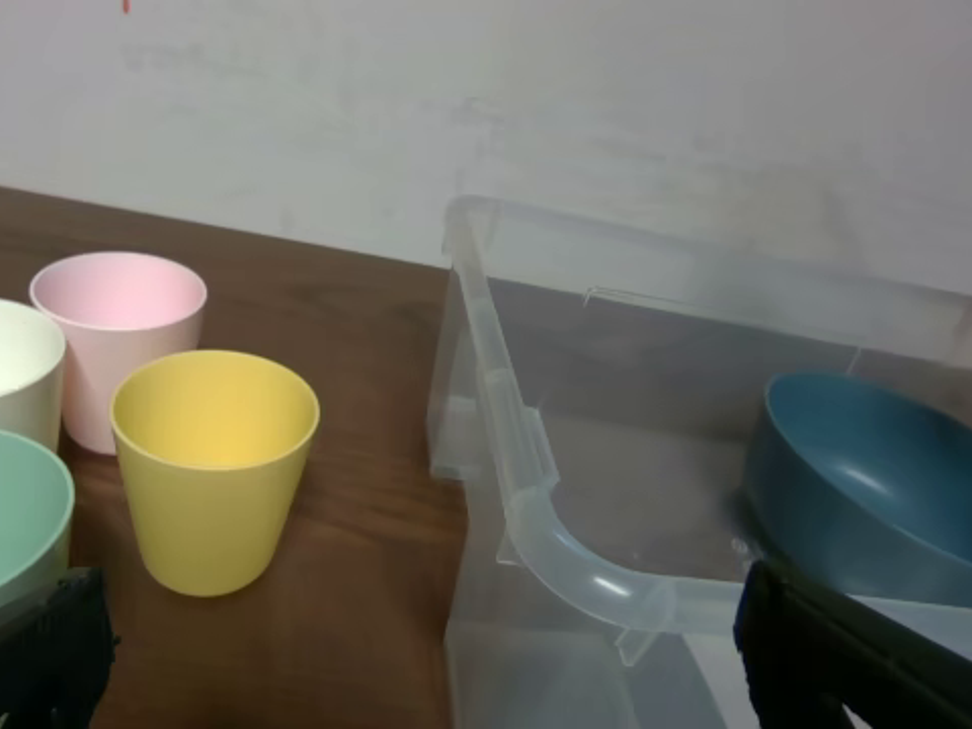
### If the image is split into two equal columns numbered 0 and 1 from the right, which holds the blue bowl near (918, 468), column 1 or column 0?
Column 0.

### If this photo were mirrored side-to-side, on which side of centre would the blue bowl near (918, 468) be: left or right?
Left.

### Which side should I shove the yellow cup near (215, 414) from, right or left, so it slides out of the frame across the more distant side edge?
Left.

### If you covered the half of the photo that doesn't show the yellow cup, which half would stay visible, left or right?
Left.

